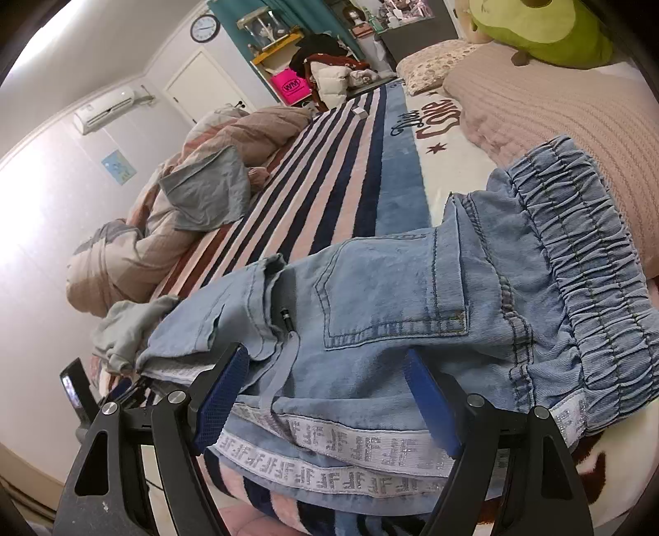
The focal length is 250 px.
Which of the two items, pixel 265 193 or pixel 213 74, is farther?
pixel 213 74

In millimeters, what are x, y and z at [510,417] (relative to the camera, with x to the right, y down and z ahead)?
(62, 45, 57)

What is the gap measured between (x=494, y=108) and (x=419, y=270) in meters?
0.29

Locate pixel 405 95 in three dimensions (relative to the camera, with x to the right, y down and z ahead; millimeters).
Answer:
(267, -606, 638)

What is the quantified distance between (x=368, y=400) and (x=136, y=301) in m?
0.83

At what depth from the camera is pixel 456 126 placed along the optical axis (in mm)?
340

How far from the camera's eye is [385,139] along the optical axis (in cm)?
46.7

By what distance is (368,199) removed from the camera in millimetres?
350

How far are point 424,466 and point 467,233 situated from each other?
12.6 centimetres

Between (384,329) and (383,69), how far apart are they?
2171mm

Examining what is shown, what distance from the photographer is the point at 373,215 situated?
12.44 inches

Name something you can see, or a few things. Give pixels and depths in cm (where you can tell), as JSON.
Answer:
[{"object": "pink knit cover", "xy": [555, 107]}, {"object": "light blue denim pants", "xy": [412, 305], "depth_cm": 12.9}, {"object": "striped blanket", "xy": [329, 173], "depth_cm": 49.8}, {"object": "elastic waistband", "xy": [577, 247]}]

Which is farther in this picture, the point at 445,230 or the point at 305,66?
the point at 305,66

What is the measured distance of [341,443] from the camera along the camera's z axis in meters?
0.12

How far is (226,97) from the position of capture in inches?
97.99

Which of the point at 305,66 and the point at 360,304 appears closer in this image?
the point at 360,304

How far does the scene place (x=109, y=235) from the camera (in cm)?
61.5

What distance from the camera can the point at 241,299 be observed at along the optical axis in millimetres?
214
